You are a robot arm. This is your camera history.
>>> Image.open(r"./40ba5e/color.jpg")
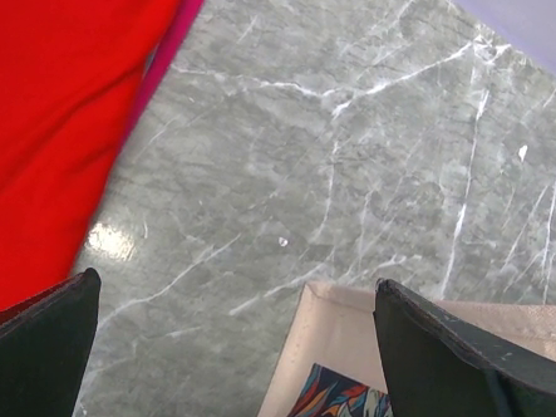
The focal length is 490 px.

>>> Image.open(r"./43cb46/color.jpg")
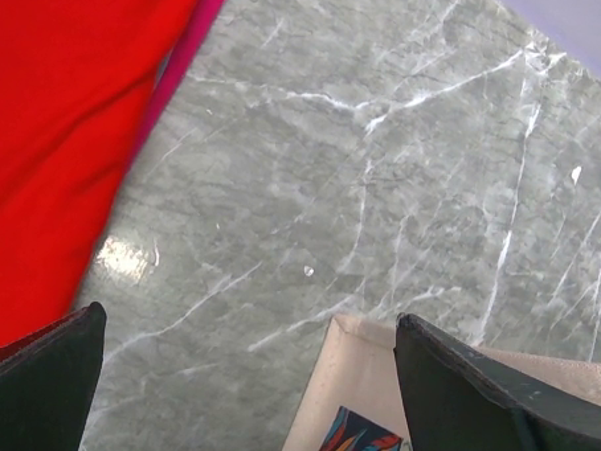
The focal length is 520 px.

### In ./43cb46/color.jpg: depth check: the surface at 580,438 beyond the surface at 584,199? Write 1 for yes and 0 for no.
0

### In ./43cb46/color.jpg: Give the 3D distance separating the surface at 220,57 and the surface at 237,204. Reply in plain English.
The Euclidean distance from the surface at 220,57 to the surface at 237,204 measures 99 millimetres.

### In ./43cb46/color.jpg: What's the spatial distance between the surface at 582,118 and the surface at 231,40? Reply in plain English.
distance from the surface at 582,118 to the surface at 231,40 is roughly 306 millimetres

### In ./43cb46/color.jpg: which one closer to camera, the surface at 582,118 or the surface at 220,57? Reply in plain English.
From the camera's viewpoint, the closer of the surface at 582,118 and the surface at 220,57 is the surface at 220,57.

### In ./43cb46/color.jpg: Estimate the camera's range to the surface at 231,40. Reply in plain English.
The distance between the lens and the surface at 231,40 is 354 millimetres.

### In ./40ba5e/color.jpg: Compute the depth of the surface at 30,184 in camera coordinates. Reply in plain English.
The camera's distance to the surface at 30,184 comes out to 268 millimetres.

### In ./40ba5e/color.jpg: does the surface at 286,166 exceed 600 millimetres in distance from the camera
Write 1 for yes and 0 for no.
0

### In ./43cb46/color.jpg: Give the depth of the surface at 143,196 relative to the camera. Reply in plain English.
The photo places the surface at 143,196 at a depth of 321 millimetres.

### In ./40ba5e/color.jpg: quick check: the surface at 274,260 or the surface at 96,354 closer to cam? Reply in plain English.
Of the surface at 274,260 and the surface at 96,354, the camera is closer to the surface at 96,354.

